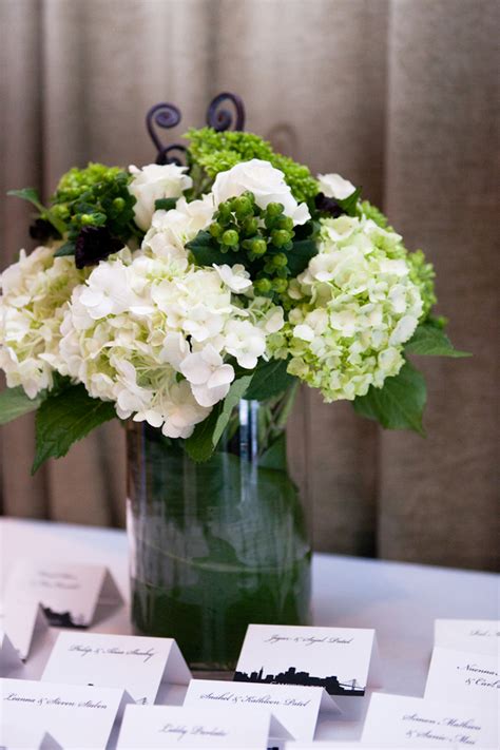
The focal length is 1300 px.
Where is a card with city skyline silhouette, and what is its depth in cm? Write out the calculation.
Pixel: (311, 658)
Opposite edges: (241, 652), (378, 665)
Size in pixels = sqrt((378 - 241)^2 + (665 - 652)^2) = 138 px
True size ≈ 9.1 cm
Depth = focal length * true size / size in pixels = 1300 * 9.1 / 138 = 85.7 cm
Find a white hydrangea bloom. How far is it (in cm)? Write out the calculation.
Pixel: (161, 337)
Opposite edges: (62, 339), (282, 324)
Size in pixels = sqrt((282 - 62)^2 + (339 - 324)^2) = 221 px
True size ≈ 13.7 cm
Depth = focal length * true size / size in pixels = 1300 * 13.7 / 221 = 80.6 cm
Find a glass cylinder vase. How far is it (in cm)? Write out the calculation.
Pixel: (217, 535)
Opposite edges: (205, 668), (243, 400)
Size in pixels = sqrt((243 - 205)^2 + (668 - 400)^2) = 271 px
True size ≈ 18.9 cm
Depth = focal length * true size / size in pixels = 1300 * 18.9 / 271 = 90.7 cm
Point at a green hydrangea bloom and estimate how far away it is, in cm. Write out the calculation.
Pixel: (245, 151)
Opposite edges: (186, 136), (316, 181)
Size in pixels = sqrt((316 - 186)^2 + (181 - 136)^2) = 138 px
True size ≈ 9.4 cm
Depth = focal length * true size / size in pixels = 1300 * 9.4 / 138 = 88.6 cm
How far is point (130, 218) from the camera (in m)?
0.878
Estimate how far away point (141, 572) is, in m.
0.931
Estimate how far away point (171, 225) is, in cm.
83.5
